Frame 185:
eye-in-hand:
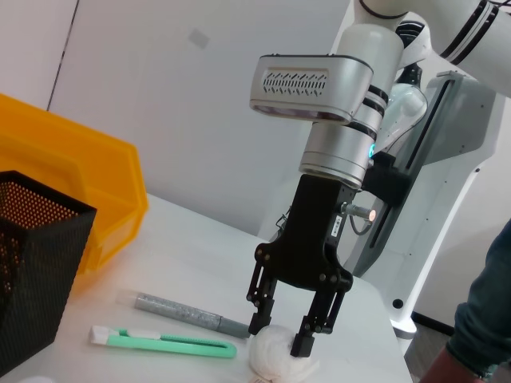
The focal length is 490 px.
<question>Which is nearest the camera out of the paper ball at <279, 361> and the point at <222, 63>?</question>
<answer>the paper ball at <279, 361></answer>
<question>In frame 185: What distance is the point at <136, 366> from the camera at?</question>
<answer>37.0 cm</answer>
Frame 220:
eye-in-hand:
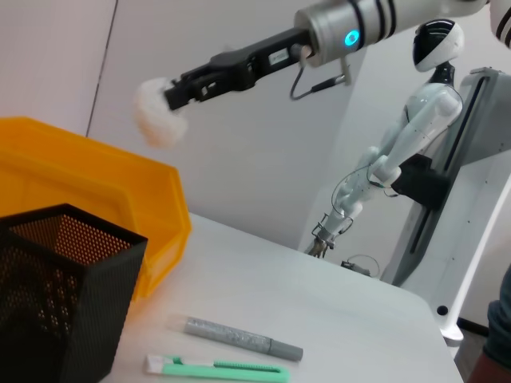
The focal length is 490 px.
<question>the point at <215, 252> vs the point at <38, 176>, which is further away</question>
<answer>the point at <215, 252></answer>
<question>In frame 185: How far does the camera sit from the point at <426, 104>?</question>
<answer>180.0 cm</answer>
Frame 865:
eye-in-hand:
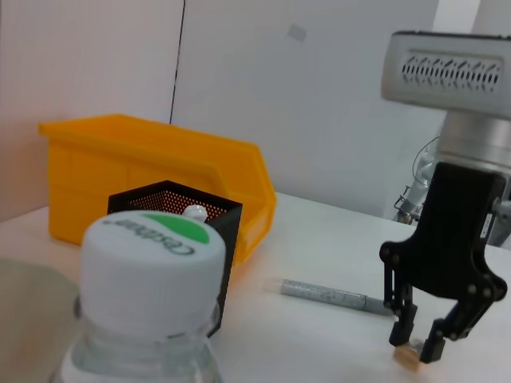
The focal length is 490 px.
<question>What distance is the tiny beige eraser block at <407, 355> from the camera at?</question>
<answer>39.0 cm</answer>
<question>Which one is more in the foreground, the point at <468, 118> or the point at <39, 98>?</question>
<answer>the point at <468, 118></answer>
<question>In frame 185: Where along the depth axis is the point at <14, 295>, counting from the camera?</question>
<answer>28.6 cm</answer>
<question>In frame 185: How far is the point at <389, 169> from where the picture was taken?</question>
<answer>192.4 cm</answer>
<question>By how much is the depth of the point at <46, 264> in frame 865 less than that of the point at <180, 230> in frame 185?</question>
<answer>22.7 cm</answer>
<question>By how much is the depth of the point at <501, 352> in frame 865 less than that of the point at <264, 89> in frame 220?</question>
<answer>32.7 cm</answer>
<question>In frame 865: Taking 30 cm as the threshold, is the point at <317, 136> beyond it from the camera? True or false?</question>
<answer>true</answer>
